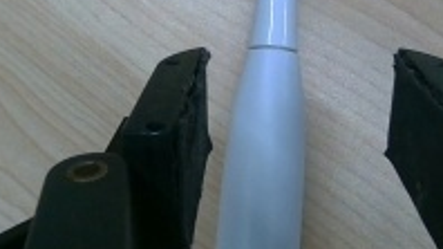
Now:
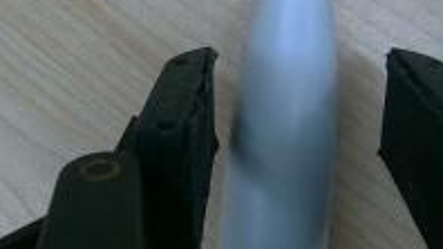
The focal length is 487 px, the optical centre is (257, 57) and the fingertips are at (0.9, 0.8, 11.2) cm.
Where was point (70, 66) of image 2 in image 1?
[100, 111]
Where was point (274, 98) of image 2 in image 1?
[258, 134]
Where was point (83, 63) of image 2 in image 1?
[111, 110]
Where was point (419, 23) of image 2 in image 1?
[365, 76]
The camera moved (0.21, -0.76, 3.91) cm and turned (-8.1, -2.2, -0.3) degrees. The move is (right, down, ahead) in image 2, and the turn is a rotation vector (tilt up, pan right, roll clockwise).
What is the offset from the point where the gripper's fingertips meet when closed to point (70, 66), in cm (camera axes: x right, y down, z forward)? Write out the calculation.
Match in image 1: (100, 111)
Lens distortion: small
With the camera's turn undone = (100, 111) rotated by (8.1, 2.2, 0.3) degrees = (121, 41)
Parallax in x = 121 - 70 = 51 px
Pixels from centre = 121 - 257 = -136 px
Depth = (focal length * move right - pixels from centre * move ahead) / parallax = (487 * 0.21 - (-136) * 3.91) / 51 = (102.27 - (-531.76)) / 51 = 634.03 / 51 = 12.4 cm
Right of the camera = (x - centre x) * depth / focal length = (70 - 257) * 12.4 / 487 = -4.8 cm
Down from the camera = (y - centre y) * depth / focal length = (66 - 57) * 12.4 / 487 = 0.2 cm
From the fingertips = (right, down, depth) - fingertips = (-4.8, 0.2, 12.4) - (0.9, 0.8, 11.2) = (-5.7, -0.6, 1.2) cm
Between the fingers? no
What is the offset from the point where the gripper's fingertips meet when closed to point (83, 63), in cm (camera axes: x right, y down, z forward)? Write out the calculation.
Match in image 1: (111, 110)
Lens distortion: small
With the camera's turn undone = (111, 110) rotated by (8.1, 2.2, 0.3) degrees = (132, 40)
Parallax in x = 132 - 83 = 49 px
Pixels from centre = 132 - 257 = -125 px
Depth = (focal length * move right - pixels from centre * move ahead) / parallax = (487 * 0.21 - (-125) * 3.91) / 49 = (102.27 - (-488.75)) / 49 = 591.02 / 49 = 12.1 cm
Right of the camera = (x - centre x) * depth / focal length = (83 - 257) * 12.1 / 487 = -4.3 cm
Down from the camera = (y - centre y) * depth / focal length = (63 - 57) * 12.1 / 487 = 0.1 cm
From the fingertips = (right, down, depth) - fingertips = (-4.3, 0.1, 12.1) - (0.9, 0.8, 11.2) = (-5.2, -0.7, 0.9) cm
Between the fingers? no
